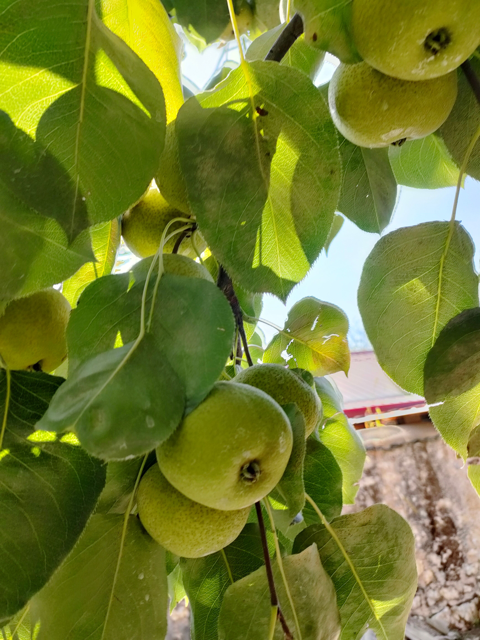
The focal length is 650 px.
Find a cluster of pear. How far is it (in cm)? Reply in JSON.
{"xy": [223, 460], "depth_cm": 28.9}
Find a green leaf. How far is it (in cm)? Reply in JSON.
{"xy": [262, 175], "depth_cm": 34.6}
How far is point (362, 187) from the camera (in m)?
0.42
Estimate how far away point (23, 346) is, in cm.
37.5
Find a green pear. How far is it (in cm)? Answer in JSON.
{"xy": [228, 448], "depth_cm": 28.9}
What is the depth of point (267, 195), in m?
0.35
